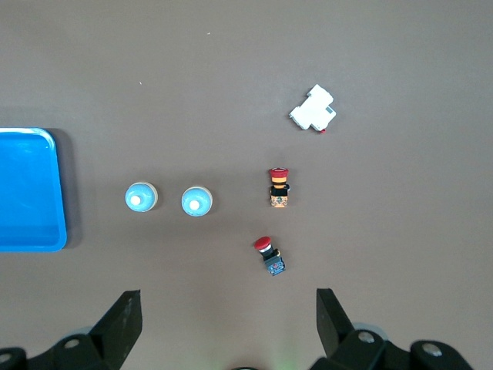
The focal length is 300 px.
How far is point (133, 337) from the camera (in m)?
0.137
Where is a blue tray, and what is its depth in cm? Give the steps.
Position in the image: (31, 189)
Edges: (33, 128), (33, 251)
Apparent span = 251 - 128 = 123 px
True span ≈ 26.3 cm
Depth = focal length * true span / apparent span = 300 * 26.3 / 123 = 64.1 cm
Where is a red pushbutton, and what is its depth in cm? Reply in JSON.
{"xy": [269, 256], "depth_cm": 63.0}
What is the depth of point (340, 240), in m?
0.645
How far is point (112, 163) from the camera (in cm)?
63.0
